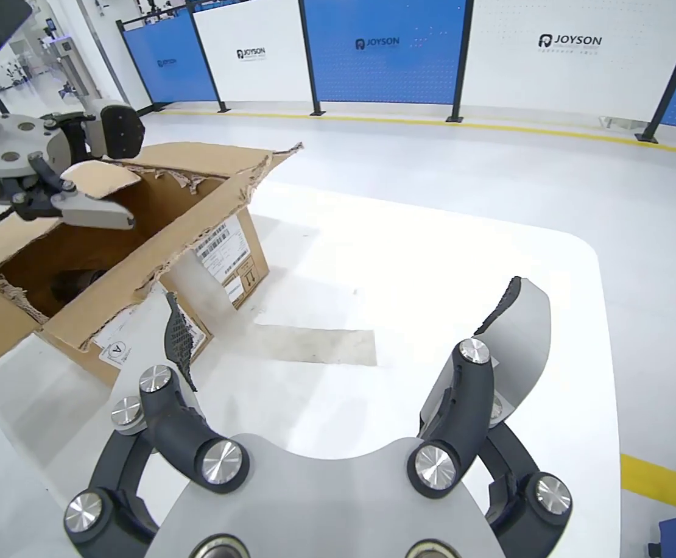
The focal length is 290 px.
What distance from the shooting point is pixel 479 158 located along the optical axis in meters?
2.023

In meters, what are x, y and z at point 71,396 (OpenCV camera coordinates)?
(-0.330, 0.146, 0.350)

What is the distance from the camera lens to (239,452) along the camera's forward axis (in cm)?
6.0

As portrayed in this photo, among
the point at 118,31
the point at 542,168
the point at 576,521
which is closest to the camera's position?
the point at 576,521

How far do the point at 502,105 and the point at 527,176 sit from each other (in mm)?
947

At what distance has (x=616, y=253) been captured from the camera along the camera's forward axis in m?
1.282

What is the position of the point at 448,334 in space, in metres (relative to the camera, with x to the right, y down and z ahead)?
(0.126, 0.068, 0.353)

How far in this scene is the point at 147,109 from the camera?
3993 millimetres

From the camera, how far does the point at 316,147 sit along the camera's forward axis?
2.466 metres

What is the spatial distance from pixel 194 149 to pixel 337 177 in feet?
5.611

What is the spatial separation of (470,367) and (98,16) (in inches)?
210.40

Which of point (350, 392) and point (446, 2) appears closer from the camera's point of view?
point (350, 392)

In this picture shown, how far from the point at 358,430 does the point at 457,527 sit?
261 mm

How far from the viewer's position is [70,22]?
3.046 meters

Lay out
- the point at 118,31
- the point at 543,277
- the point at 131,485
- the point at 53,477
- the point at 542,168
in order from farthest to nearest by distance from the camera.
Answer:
the point at 118,31 > the point at 542,168 > the point at 543,277 > the point at 53,477 > the point at 131,485

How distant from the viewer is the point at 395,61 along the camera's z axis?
7.985ft

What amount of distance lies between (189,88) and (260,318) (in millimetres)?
4451

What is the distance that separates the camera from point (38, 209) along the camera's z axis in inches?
7.92

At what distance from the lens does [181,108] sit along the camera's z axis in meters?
3.967

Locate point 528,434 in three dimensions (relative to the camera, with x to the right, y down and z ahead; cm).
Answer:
(17.5, 14.6, 27.0)

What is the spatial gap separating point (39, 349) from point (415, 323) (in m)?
0.526

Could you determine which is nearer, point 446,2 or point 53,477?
point 53,477
